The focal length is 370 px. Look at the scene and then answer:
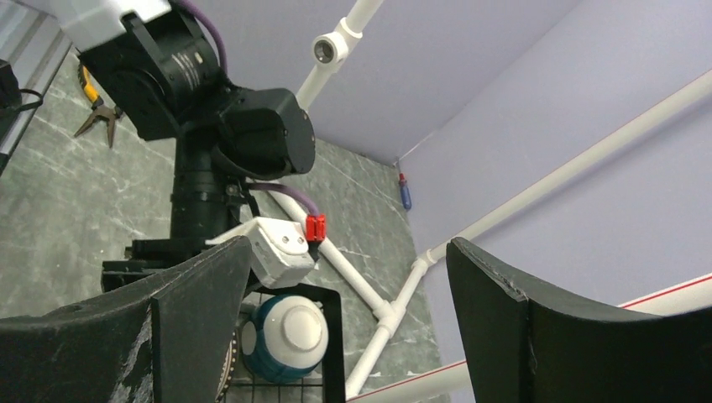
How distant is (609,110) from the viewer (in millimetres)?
596

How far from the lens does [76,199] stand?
1.526ft

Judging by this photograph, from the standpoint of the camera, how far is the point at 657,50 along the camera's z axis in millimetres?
565

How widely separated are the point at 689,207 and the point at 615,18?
1.175ft

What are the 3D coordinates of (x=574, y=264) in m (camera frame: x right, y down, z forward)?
(0.339, 0.104, 0.578)

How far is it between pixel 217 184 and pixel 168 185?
30.1cm

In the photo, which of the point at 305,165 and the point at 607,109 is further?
the point at 607,109

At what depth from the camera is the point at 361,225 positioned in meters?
0.777

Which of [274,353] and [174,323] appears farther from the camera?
[274,353]

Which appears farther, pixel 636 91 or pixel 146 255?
pixel 636 91

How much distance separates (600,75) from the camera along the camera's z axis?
0.624 meters

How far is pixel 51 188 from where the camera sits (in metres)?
0.454

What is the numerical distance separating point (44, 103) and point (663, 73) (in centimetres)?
90.8

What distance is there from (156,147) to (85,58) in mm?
354

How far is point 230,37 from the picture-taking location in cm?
64.1

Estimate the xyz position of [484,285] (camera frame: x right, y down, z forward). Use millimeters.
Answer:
(34, 24, 102)

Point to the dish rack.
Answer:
[332,336]

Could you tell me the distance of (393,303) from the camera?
26.82 inches
